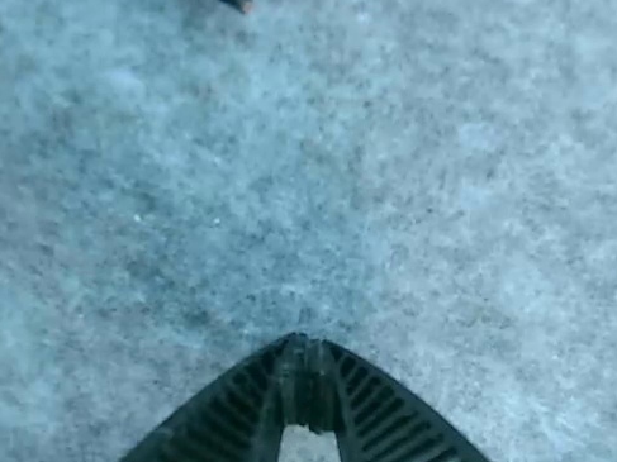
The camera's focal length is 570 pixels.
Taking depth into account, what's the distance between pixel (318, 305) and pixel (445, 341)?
About 2.9 centimeters, straight-line.
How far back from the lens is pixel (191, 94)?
It's about 12.0 centimeters away.
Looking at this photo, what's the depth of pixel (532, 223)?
About 12.0 centimeters.
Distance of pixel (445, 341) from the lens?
Estimated at 12.4 centimeters.
